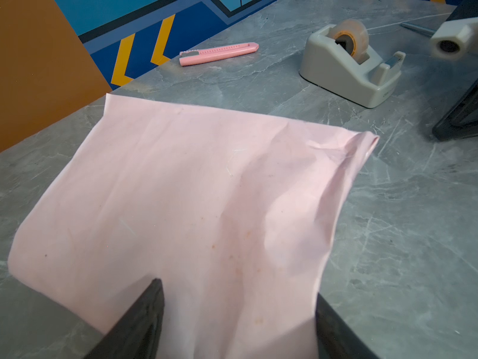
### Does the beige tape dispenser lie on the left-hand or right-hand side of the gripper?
Right

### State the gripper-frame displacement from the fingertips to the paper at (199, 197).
0.7 in to the left, 0.9 in up, 1.7 in forward

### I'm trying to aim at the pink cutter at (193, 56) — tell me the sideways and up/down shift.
2.4 in to the left, 4.1 in up

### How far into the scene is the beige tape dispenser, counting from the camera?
~9.7 in

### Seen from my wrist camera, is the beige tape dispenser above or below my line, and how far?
3.5 in up

